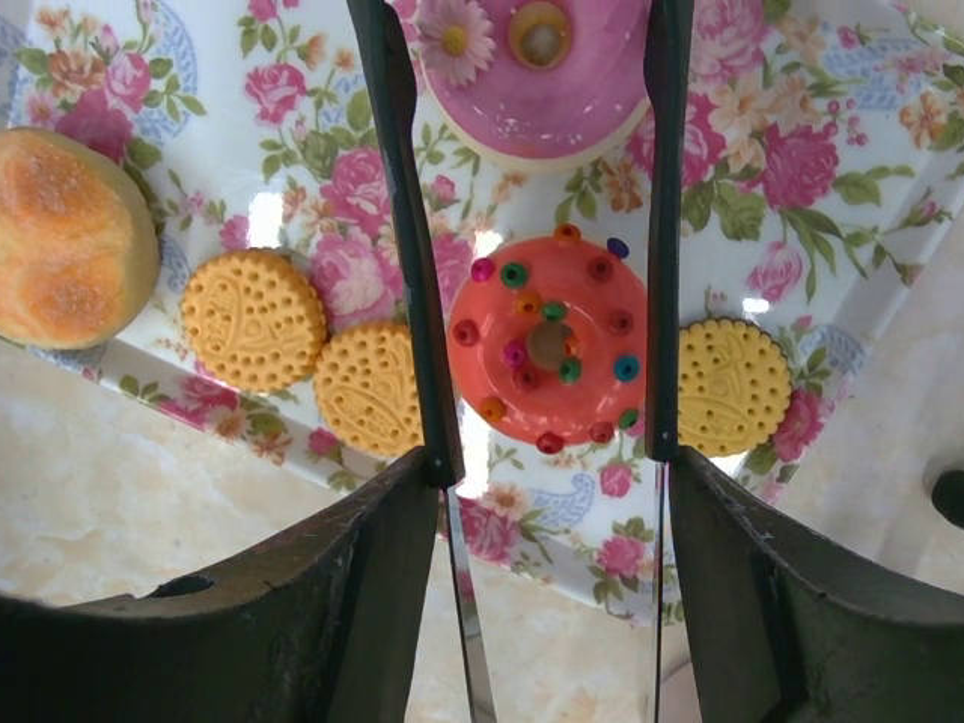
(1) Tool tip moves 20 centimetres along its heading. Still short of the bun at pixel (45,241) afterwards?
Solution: No
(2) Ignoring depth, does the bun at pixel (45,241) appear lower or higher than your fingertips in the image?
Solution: Higher
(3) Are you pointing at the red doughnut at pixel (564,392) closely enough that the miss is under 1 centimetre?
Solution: No
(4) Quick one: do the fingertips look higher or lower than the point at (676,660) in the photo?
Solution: Higher
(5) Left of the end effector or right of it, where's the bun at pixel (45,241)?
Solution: left
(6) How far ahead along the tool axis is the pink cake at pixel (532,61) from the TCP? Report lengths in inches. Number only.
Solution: 3.6
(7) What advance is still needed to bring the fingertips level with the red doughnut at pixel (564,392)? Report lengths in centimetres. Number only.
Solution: 4.2
